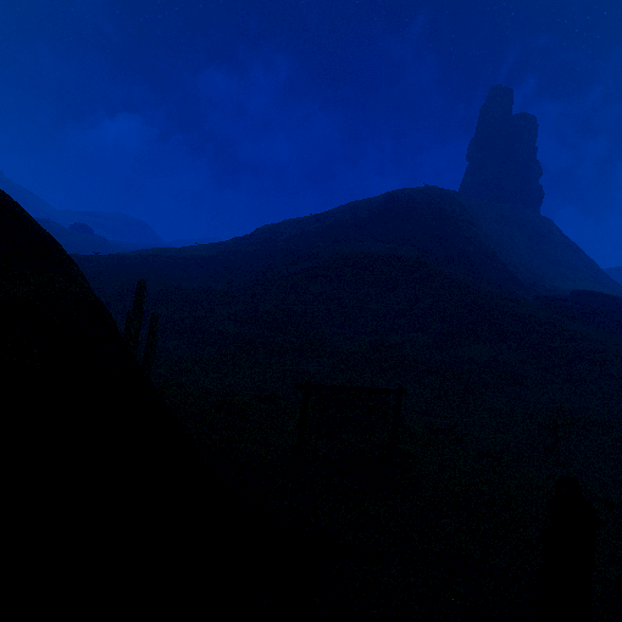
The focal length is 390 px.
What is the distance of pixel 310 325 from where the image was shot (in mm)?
30096

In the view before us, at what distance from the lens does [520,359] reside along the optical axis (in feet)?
85.5

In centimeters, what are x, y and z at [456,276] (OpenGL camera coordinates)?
(1336, 318, -3629)

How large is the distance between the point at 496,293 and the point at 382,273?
10.5 meters

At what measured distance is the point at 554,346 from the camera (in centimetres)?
2704

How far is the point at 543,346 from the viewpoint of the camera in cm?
2725

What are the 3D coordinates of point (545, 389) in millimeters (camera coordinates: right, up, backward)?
(13402, -4501, -22674)

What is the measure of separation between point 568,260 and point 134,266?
7561 centimetres

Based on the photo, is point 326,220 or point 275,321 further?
point 326,220

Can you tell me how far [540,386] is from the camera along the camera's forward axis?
909 inches

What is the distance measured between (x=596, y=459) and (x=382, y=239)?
115 feet

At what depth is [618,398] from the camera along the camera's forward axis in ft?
68.9

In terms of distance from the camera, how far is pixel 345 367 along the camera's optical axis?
2490 cm

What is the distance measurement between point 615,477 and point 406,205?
42744 millimetres

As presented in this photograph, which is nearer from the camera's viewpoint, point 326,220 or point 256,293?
point 256,293

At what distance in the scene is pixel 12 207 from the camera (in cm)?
911

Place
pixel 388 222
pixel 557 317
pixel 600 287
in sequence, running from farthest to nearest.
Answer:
pixel 600 287 → pixel 388 222 → pixel 557 317

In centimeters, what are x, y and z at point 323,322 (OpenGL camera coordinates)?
(101, -92, -3093)

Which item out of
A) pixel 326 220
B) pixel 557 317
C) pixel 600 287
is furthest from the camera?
pixel 600 287

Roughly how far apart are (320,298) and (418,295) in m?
8.49

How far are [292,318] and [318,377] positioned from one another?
856 cm

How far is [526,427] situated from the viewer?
59.2 ft

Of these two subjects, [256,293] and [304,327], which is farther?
[256,293]
